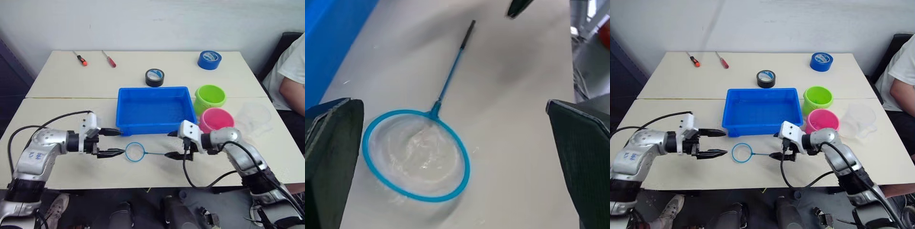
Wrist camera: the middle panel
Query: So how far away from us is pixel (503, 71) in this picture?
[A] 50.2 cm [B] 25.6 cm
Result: B
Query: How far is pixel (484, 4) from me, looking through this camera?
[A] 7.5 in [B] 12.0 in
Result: B
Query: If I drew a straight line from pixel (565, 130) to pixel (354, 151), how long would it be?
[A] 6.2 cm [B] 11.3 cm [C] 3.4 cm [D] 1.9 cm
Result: A
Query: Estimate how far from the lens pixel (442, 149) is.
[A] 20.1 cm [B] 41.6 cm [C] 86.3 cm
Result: A
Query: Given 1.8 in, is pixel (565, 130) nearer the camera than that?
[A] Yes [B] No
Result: B
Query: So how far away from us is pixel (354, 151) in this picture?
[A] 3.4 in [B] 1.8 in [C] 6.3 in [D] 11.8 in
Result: A
